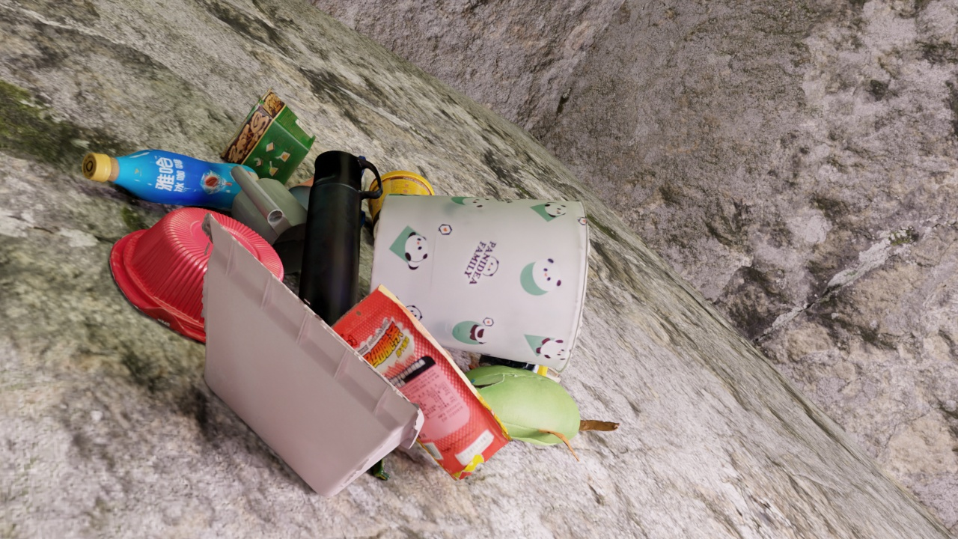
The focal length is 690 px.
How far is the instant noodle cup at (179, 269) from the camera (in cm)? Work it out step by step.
Opposite edges: (140, 311), (245, 225)
Real span across the line of sight ≈ 14.6 cm
Span in pixels = √((245 - 140)² + (311 - 225)²) = 136 px
Distance = focal length × real span / span in pixels = 690 × 14.6 / 136 = 74.1 cm
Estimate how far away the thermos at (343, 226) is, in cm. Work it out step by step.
Opposite edges: (357, 156), (328, 324)
Real span across the line of sight ≈ 20.3 cm
Span in pixels = √((357 - 328)² + (324 - 156)²) = 170 px
Distance = focal length × real span / span in pixels = 690 × 20.3 / 170 = 82.4 cm
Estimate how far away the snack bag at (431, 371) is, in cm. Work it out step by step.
Opposite edges: (362, 300), (483, 462)
Real span across the line of sight ≈ 21.0 cm
Span in pixels = √((483 - 362)² + (462 - 300)²) = 202 px
Distance = focal length × real span / span in pixels = 690 × 21.0 / 202 = 71.7 cm
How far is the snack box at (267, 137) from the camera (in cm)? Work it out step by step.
Opposite edges: (274, 92), (227, 162)
Real span across the line of sight ≈ 13.2 cm
Span in pixels = √((274 - 227)² + (162 - 92)²) = 84 px
Distance = focal length × real span / span in pixels = 690 × 13.2 / 84 = 108.4 cm
